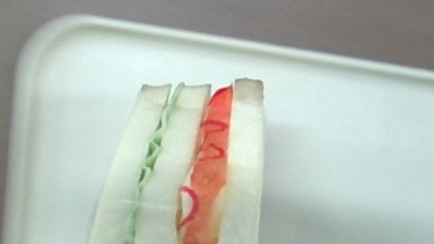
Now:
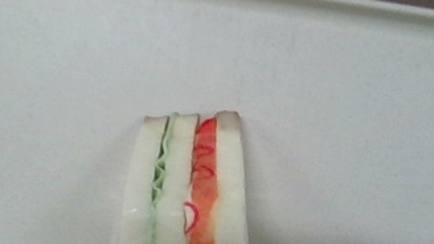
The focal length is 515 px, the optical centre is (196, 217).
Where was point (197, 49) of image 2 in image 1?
[390, 132]
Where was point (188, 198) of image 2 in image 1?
moved
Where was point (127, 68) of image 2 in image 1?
[324, 148]
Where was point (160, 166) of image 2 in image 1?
moved
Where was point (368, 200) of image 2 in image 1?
out of view
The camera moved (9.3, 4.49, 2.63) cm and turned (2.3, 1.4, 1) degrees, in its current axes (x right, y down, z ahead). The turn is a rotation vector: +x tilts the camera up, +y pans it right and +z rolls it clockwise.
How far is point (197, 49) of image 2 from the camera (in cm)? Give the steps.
Same point in image 1: (390, 132)
Lens distortion: small
With the camera's turn undone = (390, 132) rotated by (-2.3, -1.4, -1) degrees = (373, 151)
Disparity in x = 373 - 197 = 176 px
Pixels from centre = 373 - 196 = 177 px
Depth = (focal length * move right - pixels from centre * move ahead) / disparity = (515 * 9.3 - 177 * 2.63) / 176 = (4789.5 - 465.51) / 176 = 4323.99 / 176 = 24.6 cm
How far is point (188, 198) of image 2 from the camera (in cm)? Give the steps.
Same point in image 1: it moved, so can't triangulate
Depth by eye: about 19.3 cm
